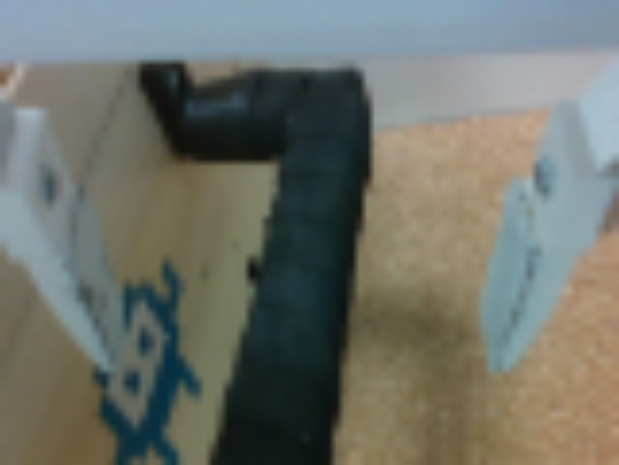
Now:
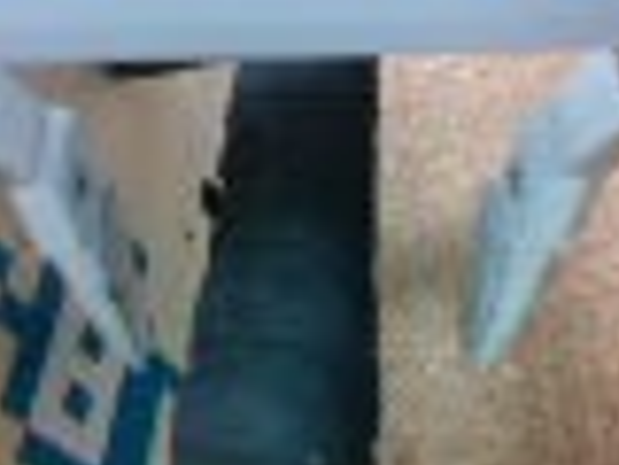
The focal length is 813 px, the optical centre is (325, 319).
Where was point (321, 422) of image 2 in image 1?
[309, 415]
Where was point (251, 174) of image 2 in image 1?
[283, 263]
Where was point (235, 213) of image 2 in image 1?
[271, 286]
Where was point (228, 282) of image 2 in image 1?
[264, 328]
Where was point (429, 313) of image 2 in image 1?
[371, 351]
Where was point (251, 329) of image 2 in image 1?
[276, 358]
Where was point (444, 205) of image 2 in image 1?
[395, 269]
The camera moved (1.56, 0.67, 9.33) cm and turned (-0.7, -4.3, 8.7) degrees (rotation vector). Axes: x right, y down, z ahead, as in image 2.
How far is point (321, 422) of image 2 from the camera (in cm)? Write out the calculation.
Match in image 1: (309, 415)
Lens distortion: small
Without the rotation = (309, 415) rotated by (0.7, 4.3, -8.7) degrees = (384, 402)
Shift in x = 384 - 321 = 63 px
Pixels from centre = 384 - 325 = 59 px
Depth = (focal length * move right - pixels from centre * move ahead) / shift = (813 * 1.56 - 59 * 9.33) / 63 = (1268.28 - 550.47) / 63 = 717.81 / 63 = 11.4 cm
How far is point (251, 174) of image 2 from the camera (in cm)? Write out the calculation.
Match in image 1: (283, 263)
Lens distortion: small
Without the rotation = (283, 263) rotated by (0.7, 4.3, -8.7) degrees = (335, 256)
Shift in x = 335 - 251 = 84 px
Pixels from centre = 335 - 325 = 10 px
Depth = (focal length * move right - pixels from centre * move ahead) / shift = (813 * 1.56 - 10 * 9.33) / 84 = (1268.28 - 93.3) / 84 = 1174.98 / 84 = 14.0 cm
